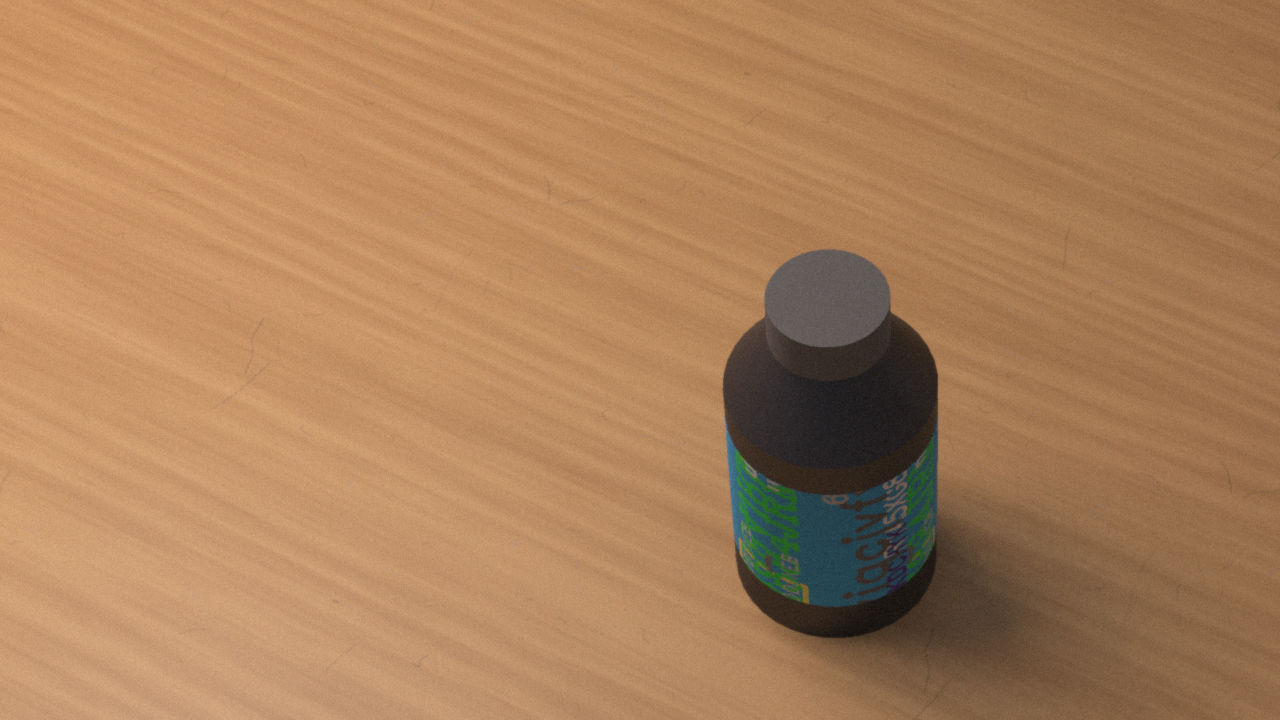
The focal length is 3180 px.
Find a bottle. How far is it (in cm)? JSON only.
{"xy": [832, 451], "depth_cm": 76.4}
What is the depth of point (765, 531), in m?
0.797
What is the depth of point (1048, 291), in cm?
89.0
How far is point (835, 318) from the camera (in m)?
0.751
